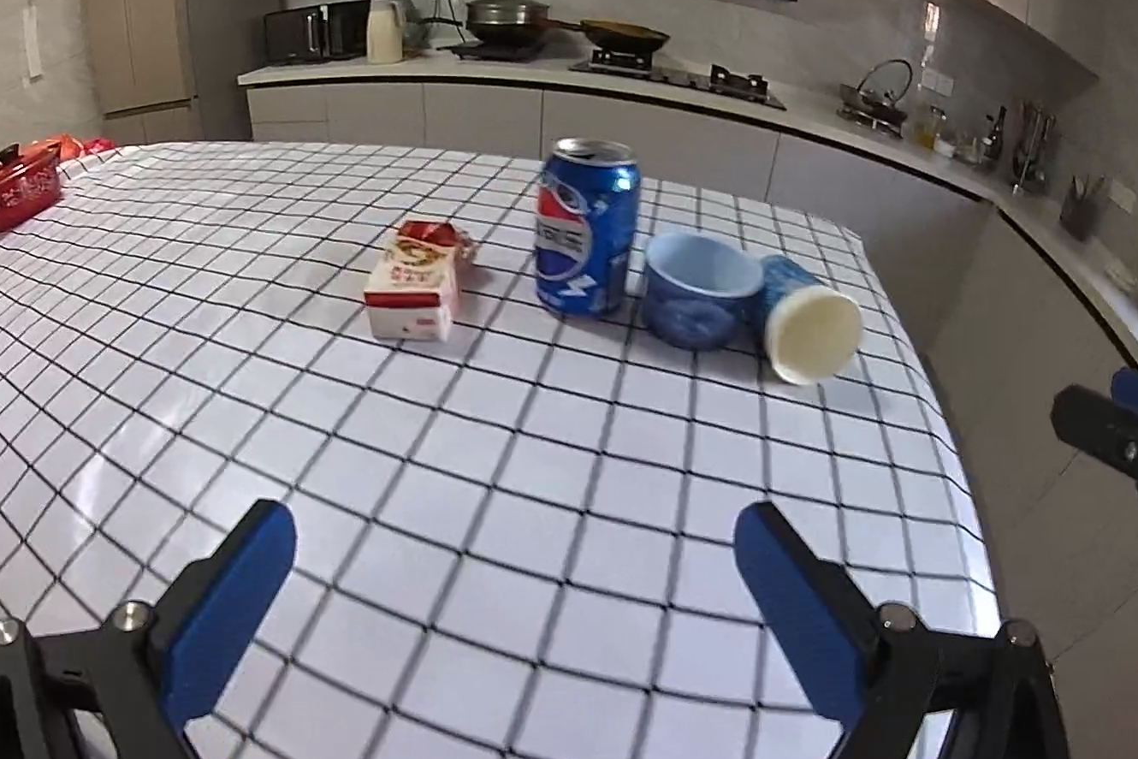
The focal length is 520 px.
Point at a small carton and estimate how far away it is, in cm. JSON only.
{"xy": [417, 289], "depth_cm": 31.3}
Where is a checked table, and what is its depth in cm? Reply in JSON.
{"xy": [526, 542], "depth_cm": 22.2}
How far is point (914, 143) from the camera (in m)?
1.447
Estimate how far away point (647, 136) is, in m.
1.520
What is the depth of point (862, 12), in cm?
135.4
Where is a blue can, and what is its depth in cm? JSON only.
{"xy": [588, 229], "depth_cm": 30.6}
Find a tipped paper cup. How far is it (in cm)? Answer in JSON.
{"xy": [809, 323], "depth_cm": 28.4}
